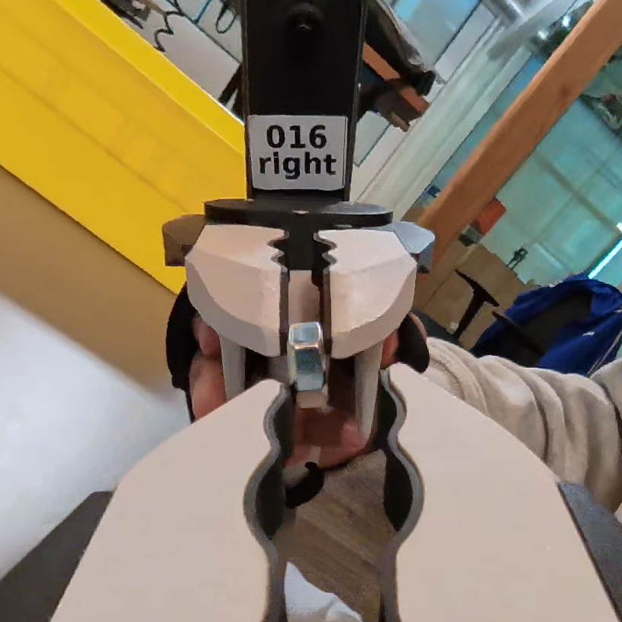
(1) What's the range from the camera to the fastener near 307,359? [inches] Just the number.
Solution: 5.3
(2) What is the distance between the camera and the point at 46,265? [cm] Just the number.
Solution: 35.3
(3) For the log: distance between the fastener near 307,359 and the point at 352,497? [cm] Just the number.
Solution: 21.1
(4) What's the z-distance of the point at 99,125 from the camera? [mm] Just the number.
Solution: 407
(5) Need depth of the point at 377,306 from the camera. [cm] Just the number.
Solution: 15.0
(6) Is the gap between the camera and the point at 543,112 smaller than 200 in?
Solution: Yes
